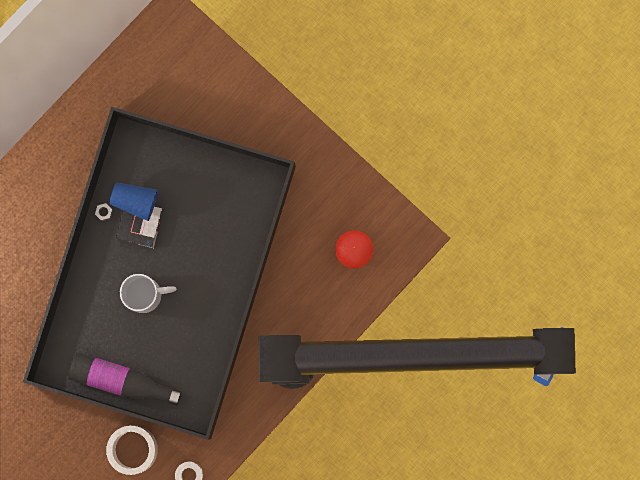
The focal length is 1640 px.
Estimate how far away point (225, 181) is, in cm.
346.6
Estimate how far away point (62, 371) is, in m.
3.433
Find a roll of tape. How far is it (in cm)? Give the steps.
Position in the image: (113, 455)
Edges: (107, 457), (155, 442)
Apparent span = sqrt((155 - 107)^2 + (457 - 442)^2) = 50 px
Physical span: about 10.3 cm
Depth = focal length * physical span / apparent span = 1640 * 10.3 / 50 = 337.8 cm
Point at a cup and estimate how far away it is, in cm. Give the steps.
Position in the image: (134, 199)
Edges: (112, 192), (153, 205)
Apparent span = sqrt((153 - 112)^2 + (205 - 192)^2) = 43 px
Physical span: about 9.0 cm
Depth = focal length * physical span / apparent span = 1640 * 9.0 / 43 = 343.3 cm
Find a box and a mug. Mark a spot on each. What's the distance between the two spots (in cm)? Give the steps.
Box: at (139, 228), depth: about 343.1 cm
Mug: at (142, 293), depth: about 344.1 cm
Gap in the image plane: about 13.7 cm
Depth gap = 344.1 - 343.1 = 1.0 cm
Straight-line distance = sqrt(gap in the image plane^2 + depth gap^2) = sqrt(13.7^2 + 1.0^2) = 13.7 cm
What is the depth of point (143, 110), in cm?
348.7
